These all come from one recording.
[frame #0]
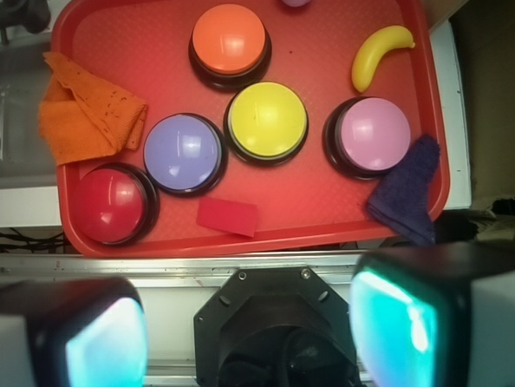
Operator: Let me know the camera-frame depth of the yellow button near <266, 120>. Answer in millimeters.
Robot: 270
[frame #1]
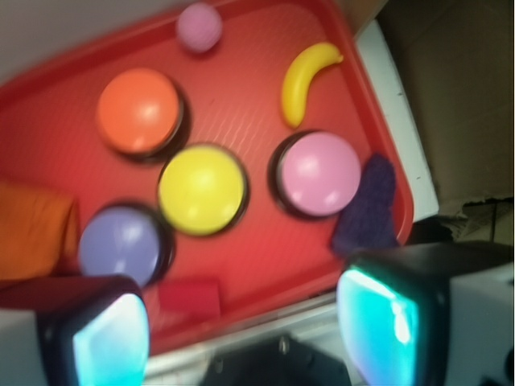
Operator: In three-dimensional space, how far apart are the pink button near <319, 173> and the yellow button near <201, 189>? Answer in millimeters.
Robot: 102
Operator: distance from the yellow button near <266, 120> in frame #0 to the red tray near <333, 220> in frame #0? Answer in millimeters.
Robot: 125
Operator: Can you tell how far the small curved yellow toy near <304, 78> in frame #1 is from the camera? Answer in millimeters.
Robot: 246
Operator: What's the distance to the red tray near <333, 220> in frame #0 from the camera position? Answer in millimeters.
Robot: 303
